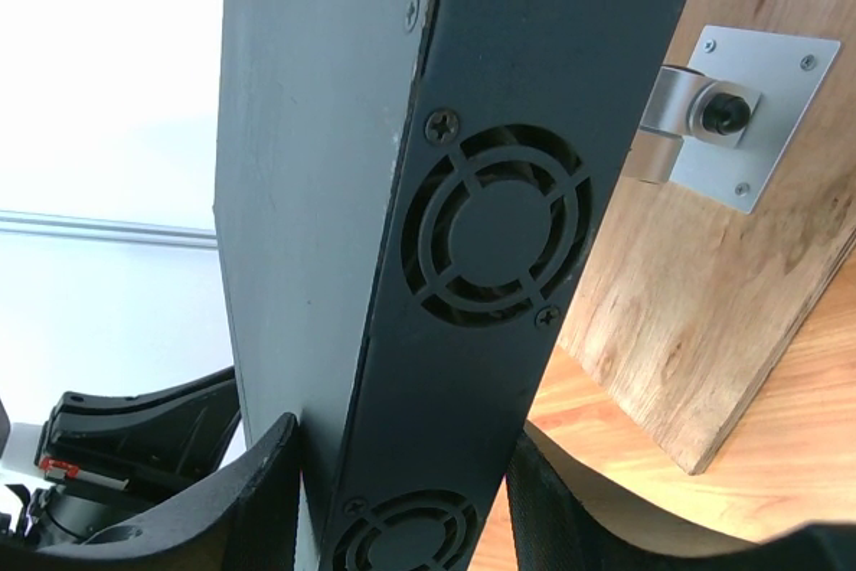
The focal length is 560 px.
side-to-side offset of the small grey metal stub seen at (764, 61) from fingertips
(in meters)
Right: 0.212 meters.
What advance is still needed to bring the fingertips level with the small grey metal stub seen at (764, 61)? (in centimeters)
26.8 centimeters.
